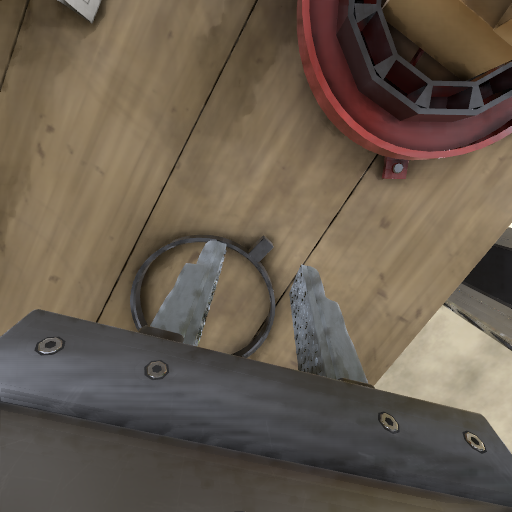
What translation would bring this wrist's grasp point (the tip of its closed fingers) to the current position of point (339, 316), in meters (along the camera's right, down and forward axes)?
(0.033, 0.018, -0.038)

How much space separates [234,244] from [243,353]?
127 millimetres

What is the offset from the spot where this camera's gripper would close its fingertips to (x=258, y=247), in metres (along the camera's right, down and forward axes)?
(0.001, -0.016, 0.127)

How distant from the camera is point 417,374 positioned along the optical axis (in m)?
1.273

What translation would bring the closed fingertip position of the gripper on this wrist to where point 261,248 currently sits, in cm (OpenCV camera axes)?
(0.4, -1.5, 12.7)

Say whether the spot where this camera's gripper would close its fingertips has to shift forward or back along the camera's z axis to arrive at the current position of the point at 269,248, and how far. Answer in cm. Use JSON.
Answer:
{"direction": "forward", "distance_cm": 12.7}

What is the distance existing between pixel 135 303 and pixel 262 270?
0.459 feet

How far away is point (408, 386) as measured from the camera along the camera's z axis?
4.234ft

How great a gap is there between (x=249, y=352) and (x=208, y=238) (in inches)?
5.39

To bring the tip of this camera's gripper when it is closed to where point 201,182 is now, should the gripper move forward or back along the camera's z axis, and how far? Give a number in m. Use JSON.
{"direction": "forward", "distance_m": 0.124}

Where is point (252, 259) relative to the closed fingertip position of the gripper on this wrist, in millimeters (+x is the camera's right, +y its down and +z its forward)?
(-5, -4, 130)

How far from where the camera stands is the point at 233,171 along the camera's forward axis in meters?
0.274

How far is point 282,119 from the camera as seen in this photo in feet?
0.860

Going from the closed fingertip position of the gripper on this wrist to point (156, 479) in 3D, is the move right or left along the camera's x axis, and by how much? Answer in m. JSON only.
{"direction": "left", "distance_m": 0.016}

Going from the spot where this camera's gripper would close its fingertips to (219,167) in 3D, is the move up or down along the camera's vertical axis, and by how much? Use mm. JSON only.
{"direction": "up", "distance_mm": 94}

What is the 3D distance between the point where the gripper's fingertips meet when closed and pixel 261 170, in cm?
15.3

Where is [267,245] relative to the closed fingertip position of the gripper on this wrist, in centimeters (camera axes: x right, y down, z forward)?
(1.0, -1.8, 12.6)

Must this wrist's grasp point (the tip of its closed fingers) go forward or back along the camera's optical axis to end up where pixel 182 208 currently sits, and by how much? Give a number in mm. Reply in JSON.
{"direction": "forward", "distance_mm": 131}

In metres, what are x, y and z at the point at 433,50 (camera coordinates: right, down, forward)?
(0.124, -0.144, 0.195)

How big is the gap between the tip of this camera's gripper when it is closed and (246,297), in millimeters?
164
